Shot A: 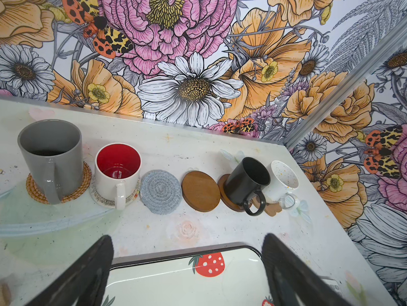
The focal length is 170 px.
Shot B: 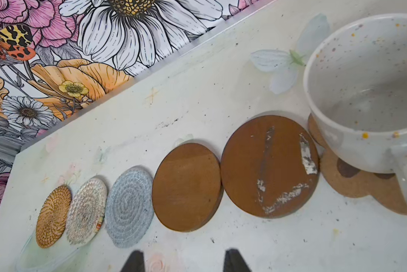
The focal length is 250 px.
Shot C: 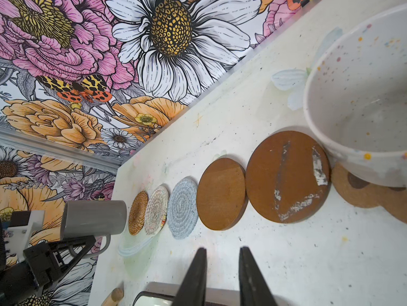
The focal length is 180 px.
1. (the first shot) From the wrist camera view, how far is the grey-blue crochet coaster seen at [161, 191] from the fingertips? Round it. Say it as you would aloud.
thirty-three centimetres
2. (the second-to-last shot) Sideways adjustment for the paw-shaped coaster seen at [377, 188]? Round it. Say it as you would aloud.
seventeen centimetres to the right
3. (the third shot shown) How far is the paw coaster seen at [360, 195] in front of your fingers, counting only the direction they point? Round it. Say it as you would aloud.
seven centimetres
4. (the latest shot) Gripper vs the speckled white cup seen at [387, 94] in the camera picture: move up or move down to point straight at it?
up
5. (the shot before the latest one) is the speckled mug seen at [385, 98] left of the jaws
no
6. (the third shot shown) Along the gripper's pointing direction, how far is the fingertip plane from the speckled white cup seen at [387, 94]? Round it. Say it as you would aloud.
eleven centimetres
